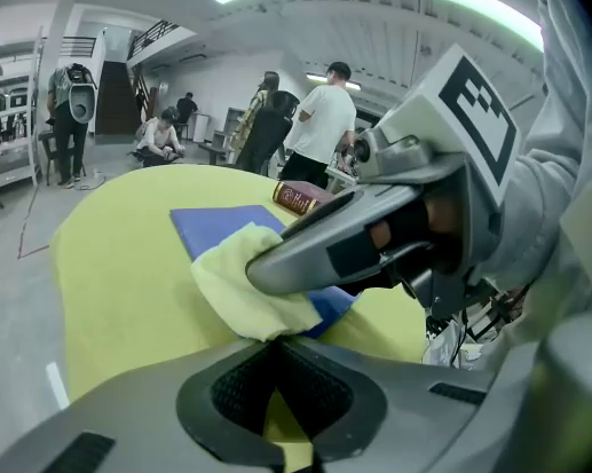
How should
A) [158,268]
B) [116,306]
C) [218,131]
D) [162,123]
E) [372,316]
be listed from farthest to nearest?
[218,131] → [162,123] → [372,316] → [158,268] → [116,306]

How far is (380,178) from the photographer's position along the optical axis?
122 millimetres

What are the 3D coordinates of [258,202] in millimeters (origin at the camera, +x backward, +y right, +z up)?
(-341, -75, 70)

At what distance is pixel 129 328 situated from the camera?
0.236 ft

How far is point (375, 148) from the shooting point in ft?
0.411

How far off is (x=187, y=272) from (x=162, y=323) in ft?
0.173

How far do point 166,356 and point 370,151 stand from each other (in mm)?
203

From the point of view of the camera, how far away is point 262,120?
1.066m

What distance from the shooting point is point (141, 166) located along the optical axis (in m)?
2.055

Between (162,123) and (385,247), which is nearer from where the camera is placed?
(385,247)

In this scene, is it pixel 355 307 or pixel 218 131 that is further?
pixel 218 131

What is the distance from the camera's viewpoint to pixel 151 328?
8.0 centimetres

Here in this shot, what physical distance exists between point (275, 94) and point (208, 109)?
405.1 centimetres

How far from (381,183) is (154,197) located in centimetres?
28.6

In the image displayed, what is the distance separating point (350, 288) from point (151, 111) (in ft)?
19.971

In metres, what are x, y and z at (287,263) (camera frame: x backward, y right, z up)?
(-0.107, -0.005, -0.017)

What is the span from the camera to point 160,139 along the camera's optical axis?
5.836ft

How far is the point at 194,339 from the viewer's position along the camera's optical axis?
8.9 centimetres

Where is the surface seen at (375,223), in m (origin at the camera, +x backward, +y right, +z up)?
(-0.102, 0.048, 0.008)

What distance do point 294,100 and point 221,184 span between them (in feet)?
4.036

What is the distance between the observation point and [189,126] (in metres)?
3.682

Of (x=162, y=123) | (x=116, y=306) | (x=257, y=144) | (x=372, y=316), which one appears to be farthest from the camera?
(x=162, y=123)

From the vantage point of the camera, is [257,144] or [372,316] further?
[257,144]
